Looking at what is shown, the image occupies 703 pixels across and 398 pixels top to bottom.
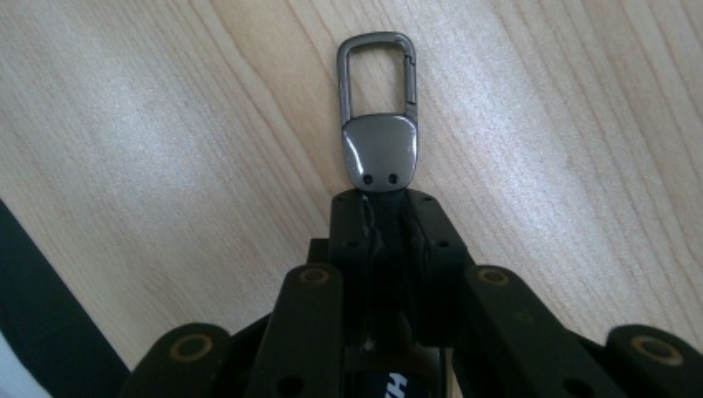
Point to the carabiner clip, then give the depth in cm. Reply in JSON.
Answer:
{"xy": [377, 125], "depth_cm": 8.8}

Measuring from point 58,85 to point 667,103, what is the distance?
0.582 feet

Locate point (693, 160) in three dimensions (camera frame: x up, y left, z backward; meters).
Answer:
(0.011, -0.101, -0.105)

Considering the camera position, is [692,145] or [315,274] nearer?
[315,274]

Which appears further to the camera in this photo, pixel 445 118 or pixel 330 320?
pixel 445 118

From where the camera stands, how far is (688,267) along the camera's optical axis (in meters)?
0.110

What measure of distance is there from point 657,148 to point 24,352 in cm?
21.2

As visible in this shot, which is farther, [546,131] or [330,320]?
[546,131]

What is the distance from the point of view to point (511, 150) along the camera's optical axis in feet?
0.348

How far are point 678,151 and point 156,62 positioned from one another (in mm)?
155

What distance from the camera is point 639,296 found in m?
0.112

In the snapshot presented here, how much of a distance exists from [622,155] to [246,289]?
121 millimetres

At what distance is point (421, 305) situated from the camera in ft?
0.226

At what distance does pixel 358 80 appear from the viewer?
10.4cm

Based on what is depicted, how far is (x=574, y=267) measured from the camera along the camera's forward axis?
0.365 feet

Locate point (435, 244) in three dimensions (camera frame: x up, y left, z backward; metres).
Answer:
(-0.009, -0.016, -0.068)

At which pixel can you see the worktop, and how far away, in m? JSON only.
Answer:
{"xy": [168, 125], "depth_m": 0.107}

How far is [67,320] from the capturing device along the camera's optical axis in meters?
0.119

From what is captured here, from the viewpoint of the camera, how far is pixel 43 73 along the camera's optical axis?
10.5cm
